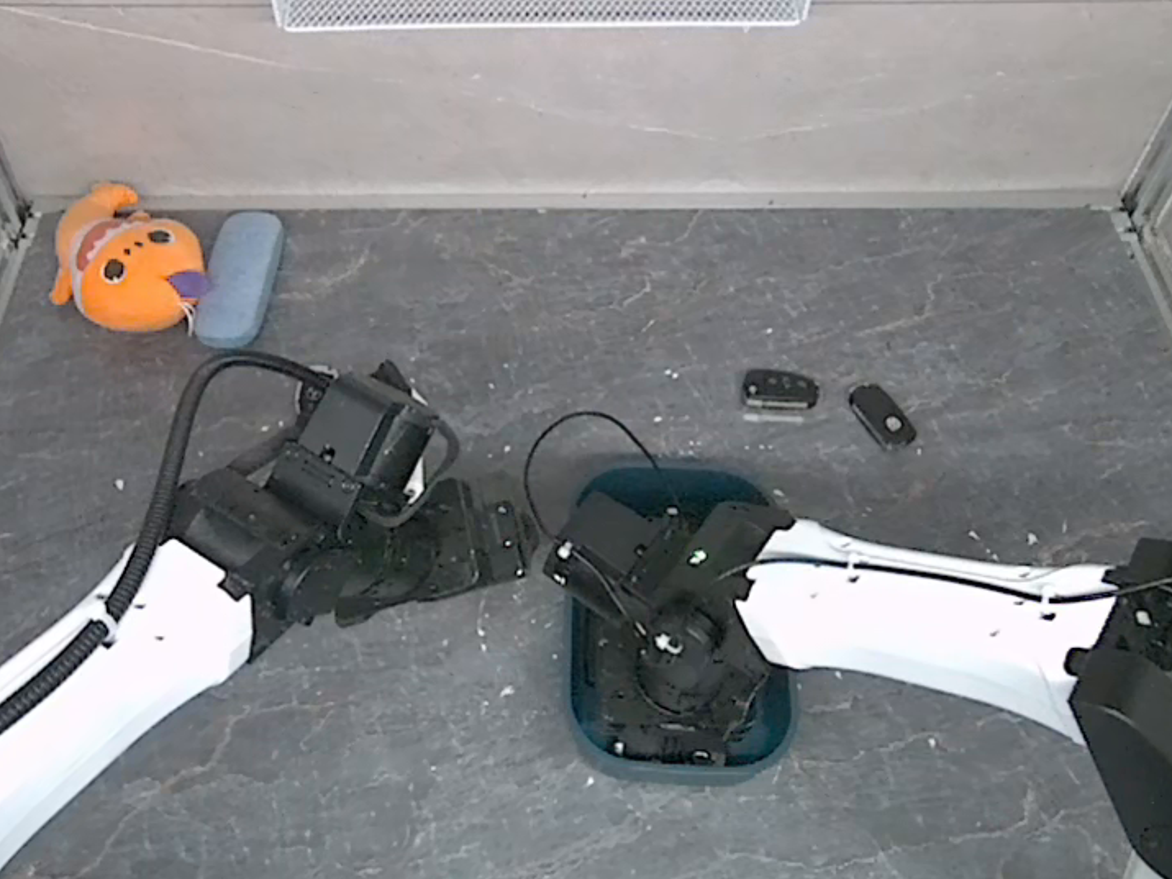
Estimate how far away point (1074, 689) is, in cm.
47.3
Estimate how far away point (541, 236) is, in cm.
120.9
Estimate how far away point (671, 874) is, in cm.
82.4
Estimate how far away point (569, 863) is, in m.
0.830
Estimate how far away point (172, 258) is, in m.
1.088
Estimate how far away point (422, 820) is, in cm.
84.9
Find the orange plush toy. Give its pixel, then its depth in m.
(122, 266), 1.071 m
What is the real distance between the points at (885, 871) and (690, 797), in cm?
13.9
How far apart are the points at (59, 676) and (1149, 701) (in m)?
0.429
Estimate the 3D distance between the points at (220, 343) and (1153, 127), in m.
0.946
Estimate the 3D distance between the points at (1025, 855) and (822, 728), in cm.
15.5
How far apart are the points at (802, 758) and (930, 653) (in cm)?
37.5
